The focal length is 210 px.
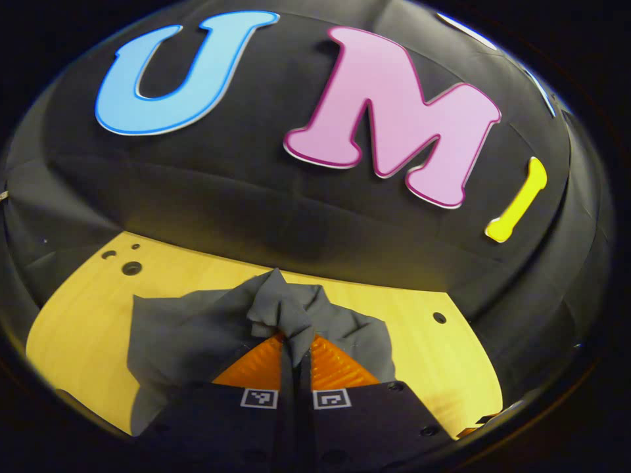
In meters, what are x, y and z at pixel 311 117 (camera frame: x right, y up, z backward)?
(-0.002, 0.195, -0.258)

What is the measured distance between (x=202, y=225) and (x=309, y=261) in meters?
0.25

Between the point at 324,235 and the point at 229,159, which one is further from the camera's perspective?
the point at 324,235

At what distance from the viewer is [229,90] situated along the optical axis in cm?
21.8

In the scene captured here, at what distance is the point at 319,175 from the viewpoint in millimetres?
323

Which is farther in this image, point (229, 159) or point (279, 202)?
point (279, 202)

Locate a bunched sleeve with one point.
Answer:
(279,309)

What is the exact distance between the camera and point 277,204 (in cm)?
35.8

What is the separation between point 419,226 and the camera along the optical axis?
15.59 inches

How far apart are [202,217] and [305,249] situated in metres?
0.23

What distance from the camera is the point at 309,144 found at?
0.932ft

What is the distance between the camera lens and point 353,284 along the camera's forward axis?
0.55 meters

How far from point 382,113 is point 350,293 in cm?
45.4

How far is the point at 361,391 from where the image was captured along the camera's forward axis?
6.2cm

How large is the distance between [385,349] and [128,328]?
48.3cm

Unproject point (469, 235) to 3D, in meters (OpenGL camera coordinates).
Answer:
(0.379, 0.006, -0.415)

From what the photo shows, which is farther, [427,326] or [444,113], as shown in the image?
[427,326]

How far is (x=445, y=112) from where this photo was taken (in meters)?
0.24
